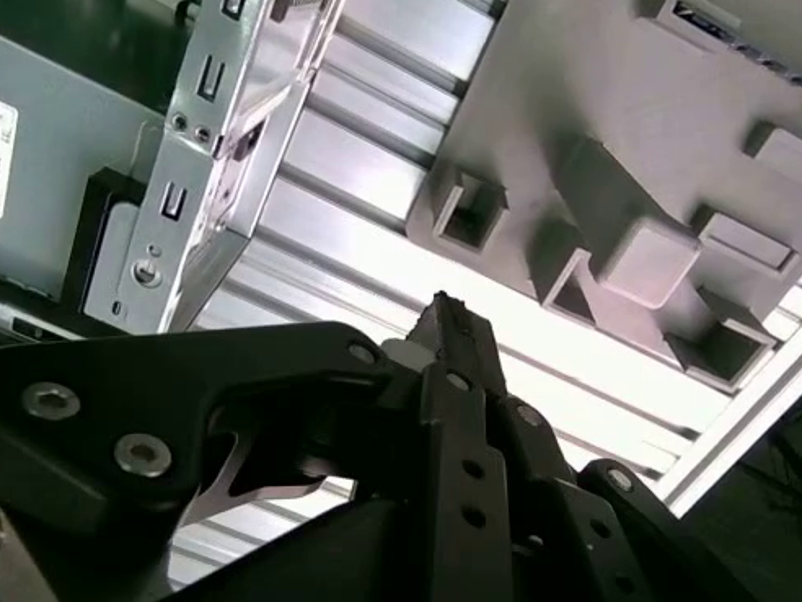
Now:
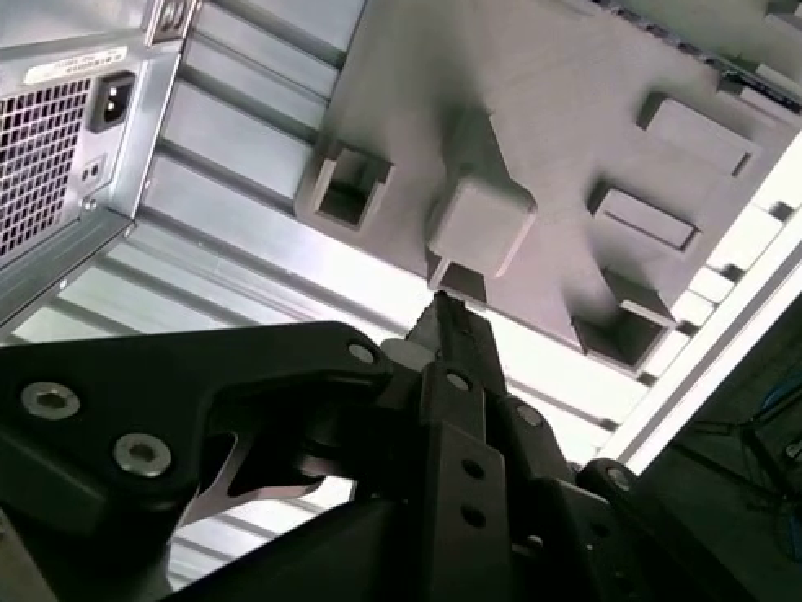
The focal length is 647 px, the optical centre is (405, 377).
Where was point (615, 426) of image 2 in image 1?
[696, 435]
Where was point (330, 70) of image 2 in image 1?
[450, 98]
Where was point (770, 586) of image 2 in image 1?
[791, 585]
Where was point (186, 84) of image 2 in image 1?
[311, 111]
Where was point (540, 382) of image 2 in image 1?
[631, 396]
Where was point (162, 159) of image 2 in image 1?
[281, 181]
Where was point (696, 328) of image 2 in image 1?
[782, 343]
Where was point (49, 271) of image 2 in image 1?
[197, 294]
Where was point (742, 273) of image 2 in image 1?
out of view
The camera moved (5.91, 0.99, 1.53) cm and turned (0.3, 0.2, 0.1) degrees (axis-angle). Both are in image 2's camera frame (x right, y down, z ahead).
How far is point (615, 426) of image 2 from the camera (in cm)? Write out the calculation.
Match in image 1: (696, 435)
Lens distortion: small
Corrected for the turn = (696, 435) rotated by (-0.3, -0.2, -0.1) degrees = (694, 438)
Parallax in x = 694 - 615 = 79 px
Pixels from centre = 694 - 405 = 289 px
Depth = (focal length * move right - pixels from centre * move ahead) / parallax = (647 * 5.91 - 289 * 1.53) / 79 = (3823.77 - 442.17) / 79 = 3381.6 / 79 = 42.8 cm
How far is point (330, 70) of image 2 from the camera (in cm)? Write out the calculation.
Match in image 1: (450, 98)
Lens distortion: small
Corrected for the turn = (450, 98) rotated by (-0.3, -0.2, -0.1) degrees = (447, 102)
Parallax in x = 447 - 330 = 117 px
Pixels from centre = 447 - 405 = 42 px
Depth = (focal length * move right - pixels from centre * move ahead) / parallax = (647 * 5.91 - 42 * 1.53) / 117 = (3823.77 - 64.26) / 117 = 3759.51 / 117 = 32.1 cm
